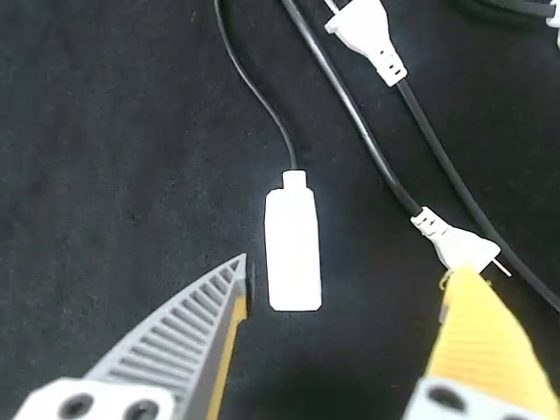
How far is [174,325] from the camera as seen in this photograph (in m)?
0.097

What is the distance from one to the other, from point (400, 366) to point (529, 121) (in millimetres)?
134

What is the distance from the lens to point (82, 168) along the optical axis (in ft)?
0.607

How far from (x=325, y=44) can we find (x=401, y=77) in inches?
1.49

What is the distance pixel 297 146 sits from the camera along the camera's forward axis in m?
0.186

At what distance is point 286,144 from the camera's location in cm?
18.6

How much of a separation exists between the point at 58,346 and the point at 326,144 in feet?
0.533

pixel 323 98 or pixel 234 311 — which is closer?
pixel 234 311

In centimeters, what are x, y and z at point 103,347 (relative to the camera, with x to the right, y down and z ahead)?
(-8.2, 6.9, 19.5)

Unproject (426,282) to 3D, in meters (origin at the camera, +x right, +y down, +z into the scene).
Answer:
(0.076, 0.037, 0.196)

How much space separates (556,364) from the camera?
20.4 cm

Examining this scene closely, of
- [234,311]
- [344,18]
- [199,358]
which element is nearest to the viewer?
[199,358]

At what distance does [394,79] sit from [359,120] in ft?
0.079

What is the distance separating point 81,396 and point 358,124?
15.1 centimetres

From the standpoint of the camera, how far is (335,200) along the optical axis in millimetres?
190

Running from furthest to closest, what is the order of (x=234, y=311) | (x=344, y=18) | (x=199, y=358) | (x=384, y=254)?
1. (x=384, y=254)
2. (x=344, y=18)
3. (x=234, y=311)
4. (x=199, y=358)

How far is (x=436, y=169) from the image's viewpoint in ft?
0.621

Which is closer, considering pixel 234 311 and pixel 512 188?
pixel 234 311

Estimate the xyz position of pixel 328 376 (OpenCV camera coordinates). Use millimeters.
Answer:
(29, 85, 200)

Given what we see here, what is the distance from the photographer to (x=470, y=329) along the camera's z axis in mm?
93

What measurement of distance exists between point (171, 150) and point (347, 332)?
123 mm

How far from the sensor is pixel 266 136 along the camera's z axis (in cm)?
18.5
